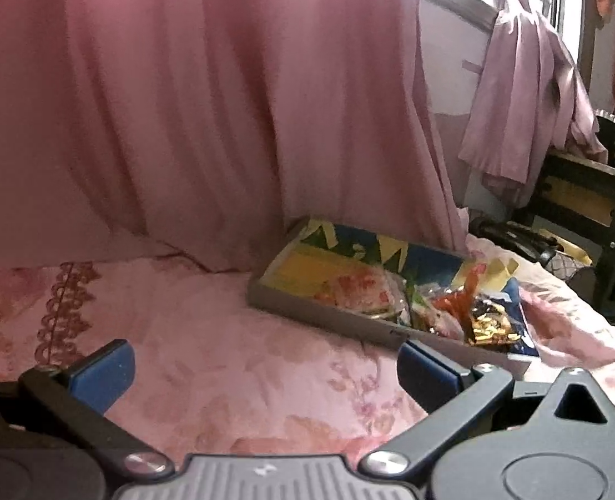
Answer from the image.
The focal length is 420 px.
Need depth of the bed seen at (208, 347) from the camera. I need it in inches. The depth is 15 in.
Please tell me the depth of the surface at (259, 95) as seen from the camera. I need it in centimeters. The surface at (259, 95) sits about 58 cm away.
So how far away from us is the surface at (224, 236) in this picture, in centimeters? I'd estimate 62 cm.
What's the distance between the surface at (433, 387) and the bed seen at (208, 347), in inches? Straight line: 12 in.
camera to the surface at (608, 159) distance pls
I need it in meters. 0.85 m, roughly.
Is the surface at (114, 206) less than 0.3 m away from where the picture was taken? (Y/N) N
